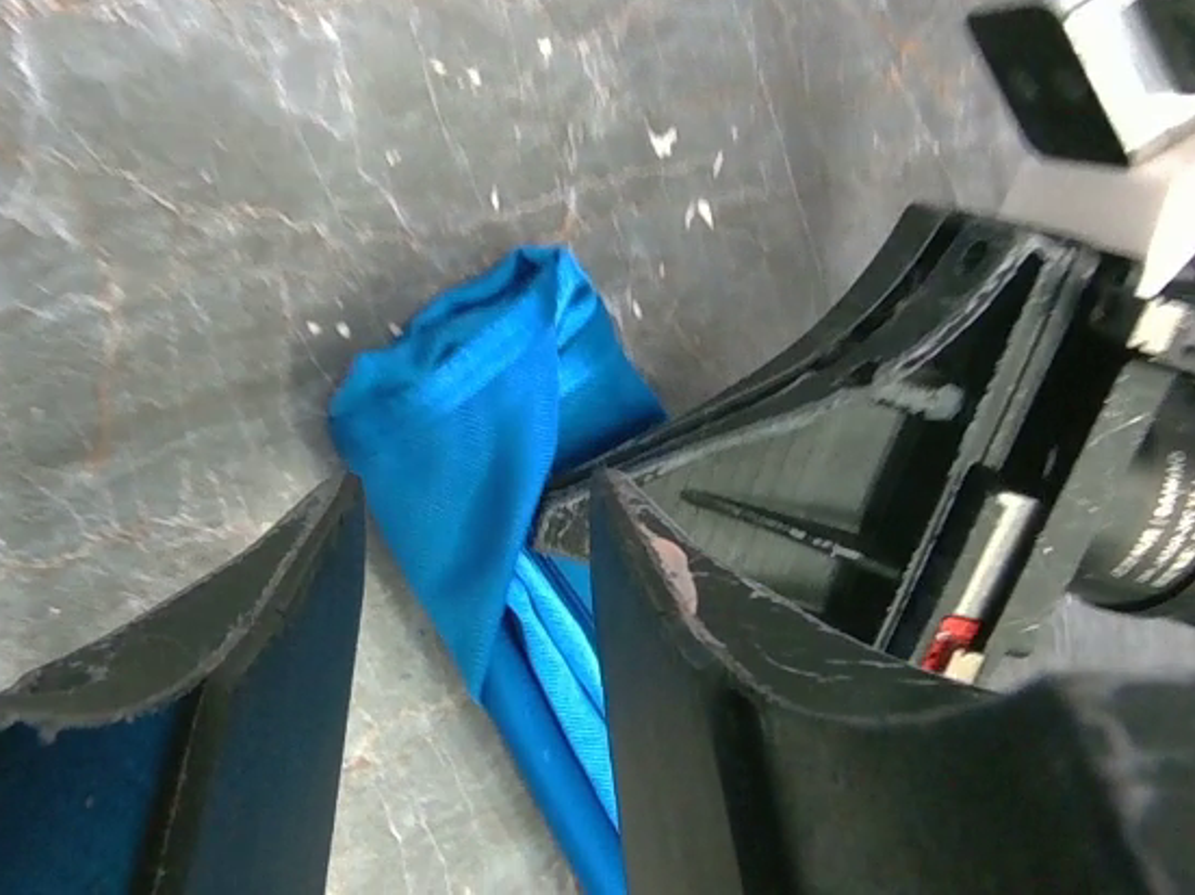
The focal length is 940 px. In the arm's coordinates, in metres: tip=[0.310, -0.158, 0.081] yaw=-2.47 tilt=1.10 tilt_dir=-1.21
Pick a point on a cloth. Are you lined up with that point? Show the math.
Cloth: pixel (499, 395)
Where the gripper would land if lowered straight down: (308, 498)
Error right in the image ≈ 0.032 m
Error up in the image ≈ 0.021 m
Image right, in the arm's axes = (cos(yaw), sin(yaw)) = (cos(-2.47), sin(-2.47)) = (-0.783, -0.622)
Image up, in the arm's axes = (-sin(yaw), cos(yaw)) = (0.622, -0.783)
Move = error right × image right + error up × image up = 0.032 × (-0.783, -0.622) + 0.021 × (0.622, -0.783) = (-0.012, -0.036) m
New position = tip + move = (0.310, -0.158) + (-0.012, -0.036) = (0.298, -0.194) m
Length of the move = √((-0.012)² + (-0.036)²) = 0.038 m
Lined up (within 0.02 m)? 0.038 ≥ 0.02, so no
